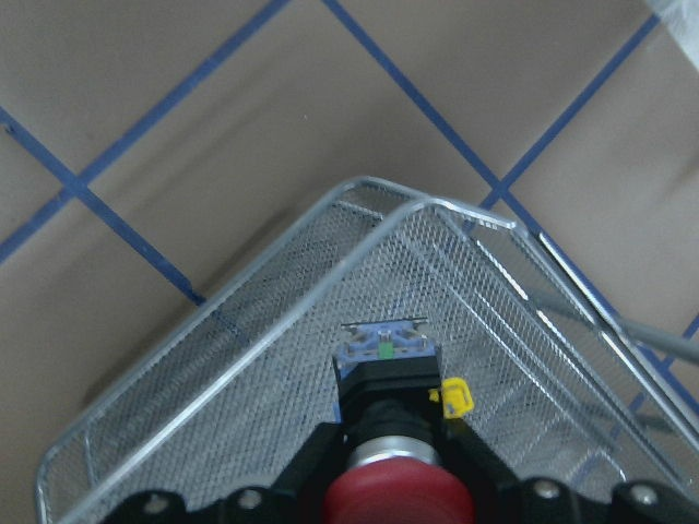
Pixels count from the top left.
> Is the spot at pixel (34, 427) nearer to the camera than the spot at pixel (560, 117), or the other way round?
spot at pixel (34, 427)
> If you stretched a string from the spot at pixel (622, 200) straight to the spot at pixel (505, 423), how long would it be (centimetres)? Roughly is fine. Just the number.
23
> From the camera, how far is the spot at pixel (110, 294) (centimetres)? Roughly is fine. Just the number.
36
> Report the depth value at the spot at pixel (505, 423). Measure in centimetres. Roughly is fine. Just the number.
41
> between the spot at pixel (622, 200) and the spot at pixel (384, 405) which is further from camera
spot at pixel (622, 200)
